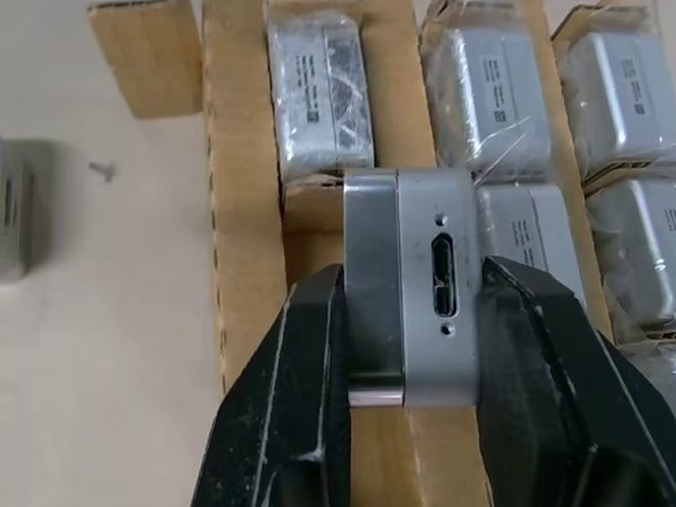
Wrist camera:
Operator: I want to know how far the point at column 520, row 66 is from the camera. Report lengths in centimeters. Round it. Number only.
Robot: 14
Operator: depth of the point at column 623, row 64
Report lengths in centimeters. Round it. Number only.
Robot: 15
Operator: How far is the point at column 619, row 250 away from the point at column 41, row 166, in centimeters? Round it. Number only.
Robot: 17
